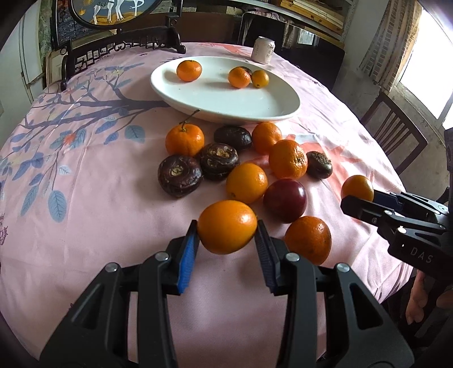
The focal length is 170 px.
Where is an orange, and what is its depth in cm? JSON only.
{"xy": [227, 226], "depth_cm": 10.0}
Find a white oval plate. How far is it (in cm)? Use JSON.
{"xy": [226, 99], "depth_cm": 26.0}
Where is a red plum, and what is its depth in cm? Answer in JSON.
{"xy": [284, 199], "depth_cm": 13.8}
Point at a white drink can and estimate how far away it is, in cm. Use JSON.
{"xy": [264, 49], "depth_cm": 42.1}
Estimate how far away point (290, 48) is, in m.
1.946
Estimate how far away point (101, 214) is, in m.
0.128
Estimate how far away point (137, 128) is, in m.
0.196
